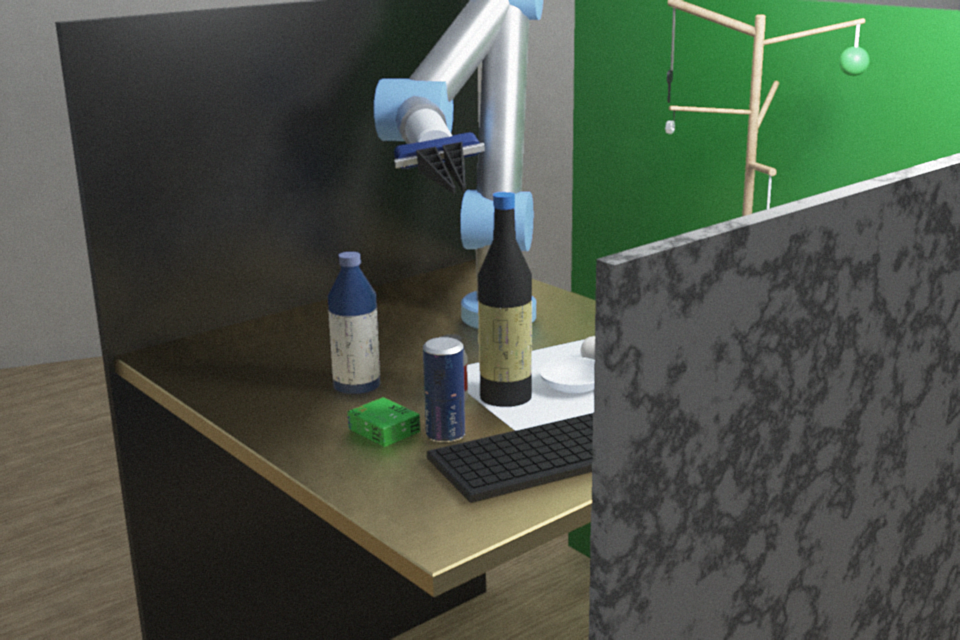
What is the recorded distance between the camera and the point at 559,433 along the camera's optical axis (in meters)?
1.52

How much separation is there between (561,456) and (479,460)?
104 millimetres

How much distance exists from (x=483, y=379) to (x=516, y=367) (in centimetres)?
5.5

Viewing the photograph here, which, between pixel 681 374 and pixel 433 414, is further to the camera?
pixel 433 414

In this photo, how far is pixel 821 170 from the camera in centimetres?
196.6

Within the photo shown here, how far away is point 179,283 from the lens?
6.203ft

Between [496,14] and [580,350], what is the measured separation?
1.830ft

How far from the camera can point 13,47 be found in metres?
3.53

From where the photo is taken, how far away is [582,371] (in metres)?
1.74

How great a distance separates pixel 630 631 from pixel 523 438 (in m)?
0.49

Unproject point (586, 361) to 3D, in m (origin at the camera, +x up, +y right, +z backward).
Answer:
(-0.062, 0.160, -1.738)

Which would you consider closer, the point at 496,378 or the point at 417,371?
the point at 496,378

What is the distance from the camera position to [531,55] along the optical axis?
4046 mm

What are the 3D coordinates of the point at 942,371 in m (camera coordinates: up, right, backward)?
(-0.058, 0.525, -1.313)

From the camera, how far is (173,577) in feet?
6.67

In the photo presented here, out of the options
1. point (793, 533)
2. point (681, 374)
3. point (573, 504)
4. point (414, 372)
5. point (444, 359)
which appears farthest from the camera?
point (414, 372)

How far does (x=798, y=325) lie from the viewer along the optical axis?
1.09 metres
